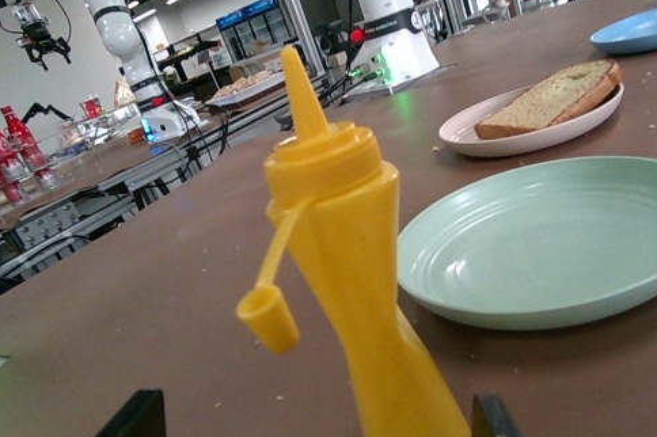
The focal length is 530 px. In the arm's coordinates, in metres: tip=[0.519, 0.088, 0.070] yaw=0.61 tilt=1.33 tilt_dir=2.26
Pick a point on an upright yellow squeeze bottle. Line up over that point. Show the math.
Upright yellow squeeze bottle: at (354, 334)
Spot straight below the gripper: below the image
Offset right in the image ≈ 0.015 m
Offset up in the image ≈ 0.016 m
Image right, in the arm's axes = (cos(yaw), sin(yaw)) = (cos(0.61), sin(0.61)) = (0.820, 0.573)
Image up, in the arm's axes = (-sin(yaw), cos(yaw)) = (-0.573, 0.820)
Move = offset right × image right + offset up × image up = 0.015 × (0.820, 0.573) + 0.016 × (-0.573, 0.820) = (0.003, 0.022) m
Target = tip + move = (0.519, 0.088) + (0.003, 0.022) = (0.522, 0.110) m
Length of the move = √(0.003² + 0.022²) = 0.022 m
Lined up already (within 0.02 m)? 0.022 ≥ 0.02, so no
